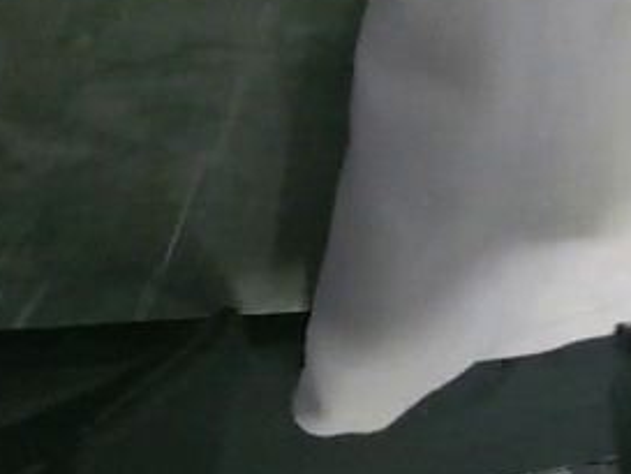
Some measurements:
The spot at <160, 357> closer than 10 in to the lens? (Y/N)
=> Y.
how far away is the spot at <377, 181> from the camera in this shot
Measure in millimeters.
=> 138 mm.
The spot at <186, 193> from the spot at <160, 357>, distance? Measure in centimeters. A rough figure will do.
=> 2 cm.
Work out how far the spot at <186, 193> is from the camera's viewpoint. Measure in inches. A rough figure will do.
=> 5 in.
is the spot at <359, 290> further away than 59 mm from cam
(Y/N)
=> Y.
